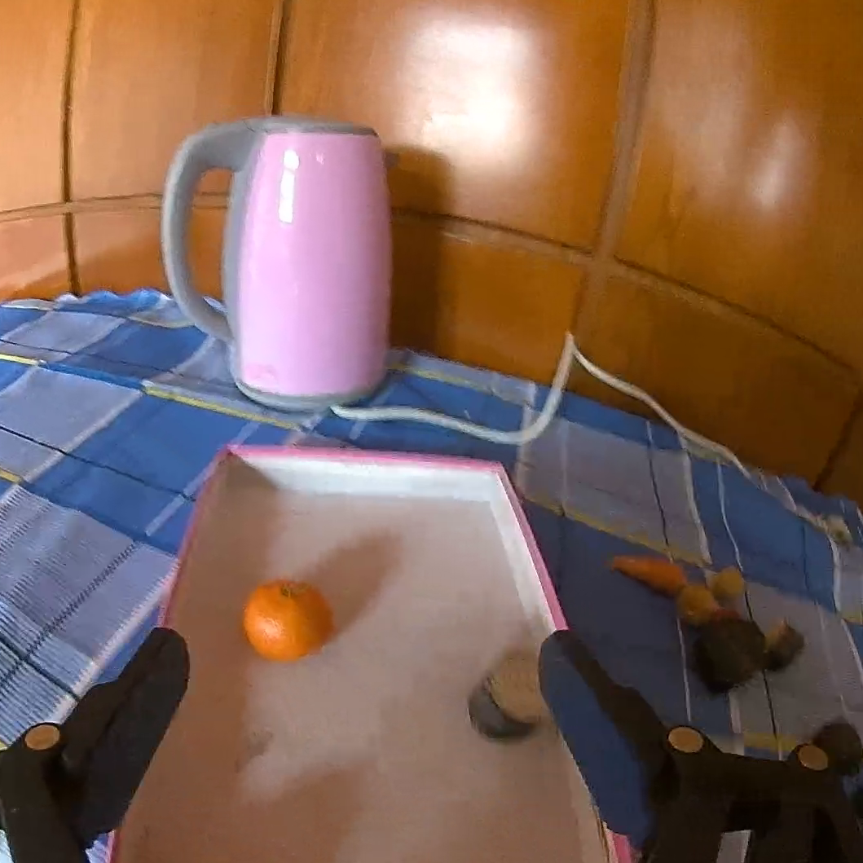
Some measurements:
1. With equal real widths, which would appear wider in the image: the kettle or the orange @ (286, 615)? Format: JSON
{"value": "the orange"}
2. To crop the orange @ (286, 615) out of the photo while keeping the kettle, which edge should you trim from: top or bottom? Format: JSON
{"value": "bottom"}
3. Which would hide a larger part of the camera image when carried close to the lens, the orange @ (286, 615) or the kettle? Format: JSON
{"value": "the kettle"}
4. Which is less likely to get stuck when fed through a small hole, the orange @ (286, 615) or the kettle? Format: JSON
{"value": "the orange"}
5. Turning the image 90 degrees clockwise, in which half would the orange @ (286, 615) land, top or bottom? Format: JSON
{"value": "top"}
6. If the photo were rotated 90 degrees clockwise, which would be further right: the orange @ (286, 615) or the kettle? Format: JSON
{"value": "the kettle"}
